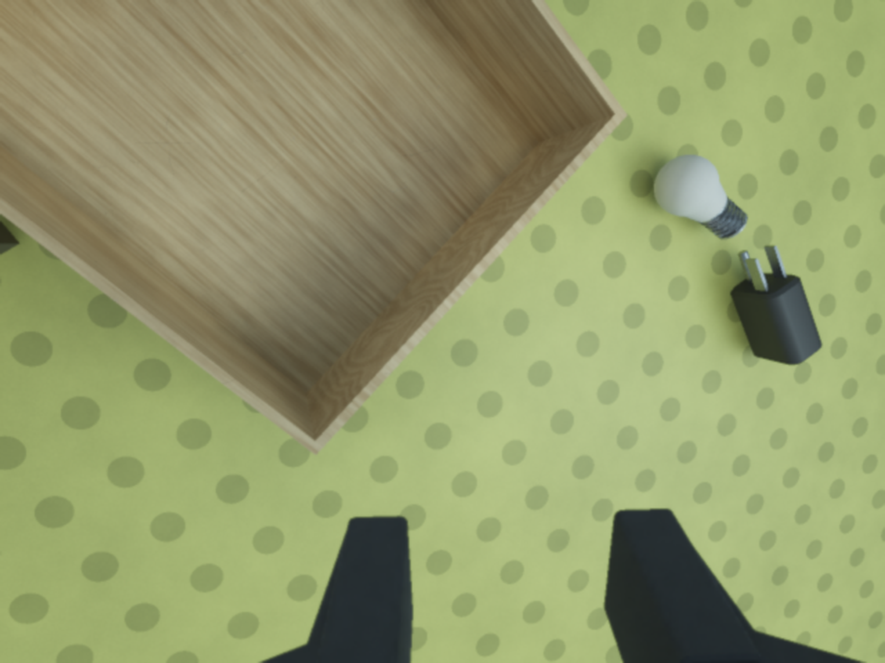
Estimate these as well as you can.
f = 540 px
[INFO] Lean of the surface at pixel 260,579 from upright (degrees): 90°
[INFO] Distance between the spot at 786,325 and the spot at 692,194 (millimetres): 87 mm
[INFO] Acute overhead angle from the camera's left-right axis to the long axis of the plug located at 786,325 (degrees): 60°
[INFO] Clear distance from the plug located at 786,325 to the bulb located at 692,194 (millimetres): 15 mm
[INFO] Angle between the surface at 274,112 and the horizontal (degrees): 0°
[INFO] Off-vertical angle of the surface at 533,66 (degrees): 0°
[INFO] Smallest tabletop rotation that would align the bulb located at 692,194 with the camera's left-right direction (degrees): 32°
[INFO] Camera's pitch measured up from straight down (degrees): 19°
